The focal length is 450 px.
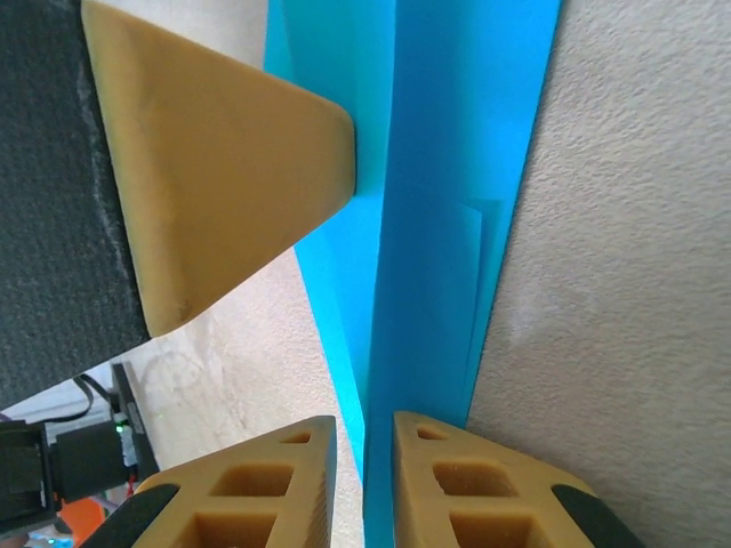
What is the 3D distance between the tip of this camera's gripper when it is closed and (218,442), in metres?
0.160

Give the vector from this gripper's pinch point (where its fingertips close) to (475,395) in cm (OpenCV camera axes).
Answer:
(2.1, -1.1, -0.9)

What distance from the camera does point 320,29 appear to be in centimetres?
10.2

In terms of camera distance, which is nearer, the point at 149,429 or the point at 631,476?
the point at 631,476

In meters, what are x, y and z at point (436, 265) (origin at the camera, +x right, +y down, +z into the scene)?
(0.014, -0.001, 0.083)

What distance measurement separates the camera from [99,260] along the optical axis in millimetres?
50

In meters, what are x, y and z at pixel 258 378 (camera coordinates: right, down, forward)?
(-0.040, 0.041, 0.171)

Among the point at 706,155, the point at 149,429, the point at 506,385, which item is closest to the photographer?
the point at 706,155

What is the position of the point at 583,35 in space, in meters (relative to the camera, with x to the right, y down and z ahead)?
(0.030, -0.032, 0.061)

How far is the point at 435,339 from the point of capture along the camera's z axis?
0.086m

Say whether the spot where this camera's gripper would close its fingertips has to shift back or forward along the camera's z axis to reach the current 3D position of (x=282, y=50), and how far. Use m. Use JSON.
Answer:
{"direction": "forward", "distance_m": 0.022}

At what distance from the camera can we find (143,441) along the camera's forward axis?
1.335 feet

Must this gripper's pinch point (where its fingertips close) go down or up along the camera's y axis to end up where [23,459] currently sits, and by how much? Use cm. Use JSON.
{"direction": "down", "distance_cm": 12.1}

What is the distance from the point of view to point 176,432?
12.06 inches

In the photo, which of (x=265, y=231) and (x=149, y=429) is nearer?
(x=265, y=231)

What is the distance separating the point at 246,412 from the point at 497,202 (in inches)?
5.98

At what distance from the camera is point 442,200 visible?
0.080 metres

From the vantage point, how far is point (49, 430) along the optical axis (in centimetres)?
39.8

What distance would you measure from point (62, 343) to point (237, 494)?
3.8 centimetres

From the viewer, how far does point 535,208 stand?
0.230 feet

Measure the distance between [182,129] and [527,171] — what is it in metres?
0.050

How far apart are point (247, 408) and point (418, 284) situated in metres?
0.127

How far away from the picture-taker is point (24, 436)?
0.376 meters

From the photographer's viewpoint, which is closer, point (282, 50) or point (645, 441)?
point (645, 441)

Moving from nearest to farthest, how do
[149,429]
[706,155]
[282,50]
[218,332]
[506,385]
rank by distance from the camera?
[706,155]
[506,385]
[282,50]
[218,332]
[149,429]

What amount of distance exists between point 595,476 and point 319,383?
8.1 centimetres

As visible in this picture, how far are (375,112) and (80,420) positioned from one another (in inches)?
18.38
